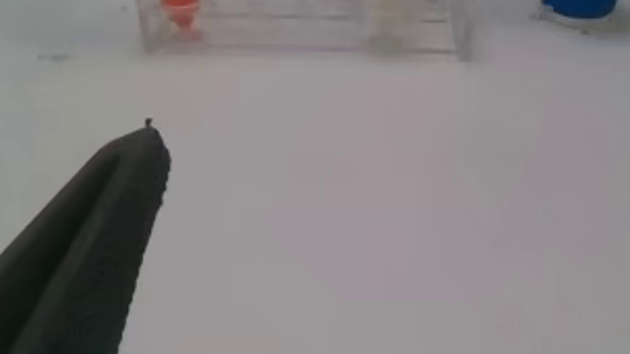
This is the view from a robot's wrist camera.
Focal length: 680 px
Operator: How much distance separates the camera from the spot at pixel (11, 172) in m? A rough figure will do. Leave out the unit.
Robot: 0.40
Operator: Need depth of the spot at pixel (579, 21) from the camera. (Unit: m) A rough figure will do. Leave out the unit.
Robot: 0.53
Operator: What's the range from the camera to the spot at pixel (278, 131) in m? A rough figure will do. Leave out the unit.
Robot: 0.42
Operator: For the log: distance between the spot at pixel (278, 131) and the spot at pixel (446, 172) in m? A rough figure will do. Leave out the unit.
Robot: 0.11
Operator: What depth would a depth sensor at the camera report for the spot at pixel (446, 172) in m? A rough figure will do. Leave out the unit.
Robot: 0.39
